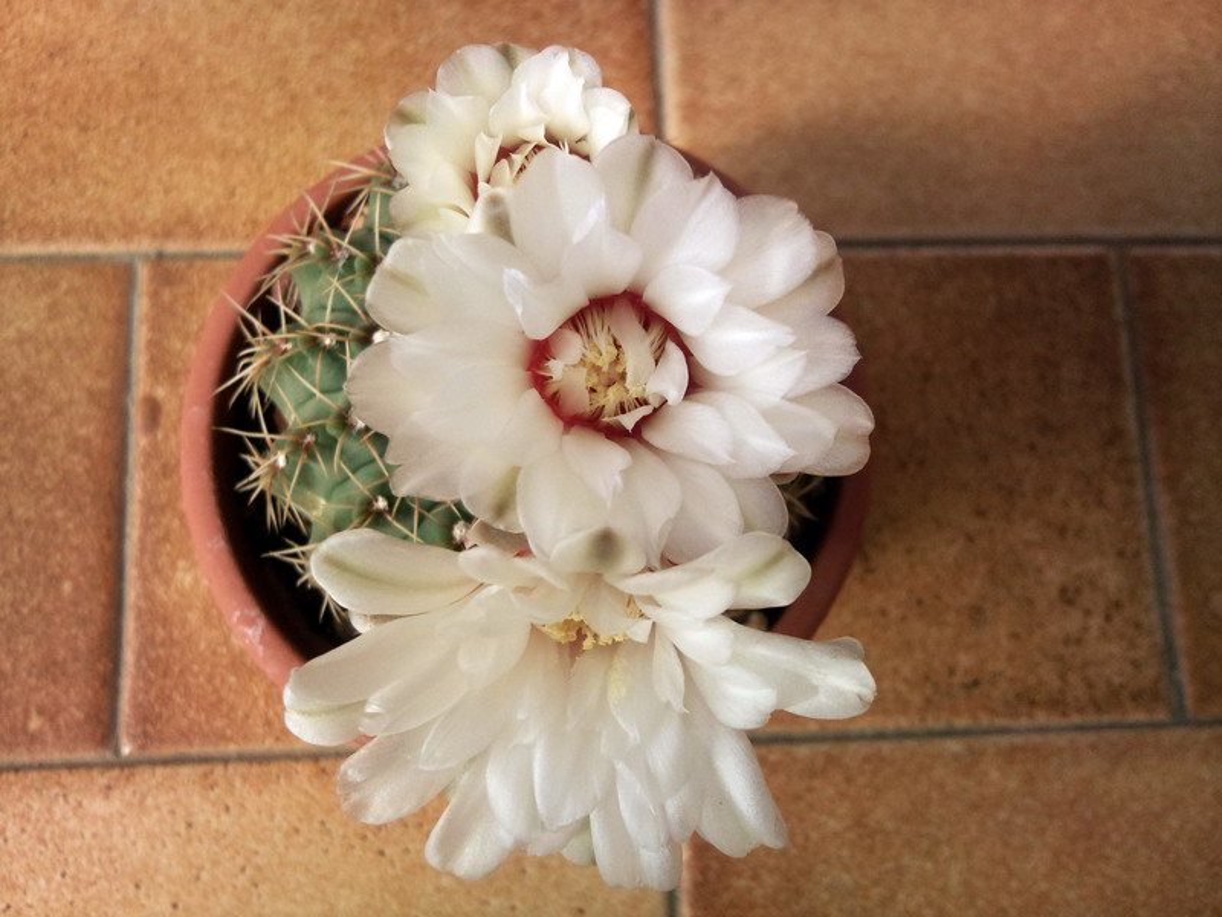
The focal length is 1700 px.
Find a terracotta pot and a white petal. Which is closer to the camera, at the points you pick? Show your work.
Terracotta pot: at (248, 535), depth ≈ 34.9 cm
White petal: at (388, 573), depth ≈ 26.2 cm
Compare the depths: 26.2 < 34.9
Closer to the camera: white petal
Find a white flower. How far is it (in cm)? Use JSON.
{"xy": [564, 699], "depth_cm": 27.2}
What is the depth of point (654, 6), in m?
0.44
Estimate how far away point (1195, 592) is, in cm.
42.2
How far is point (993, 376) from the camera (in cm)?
42.6
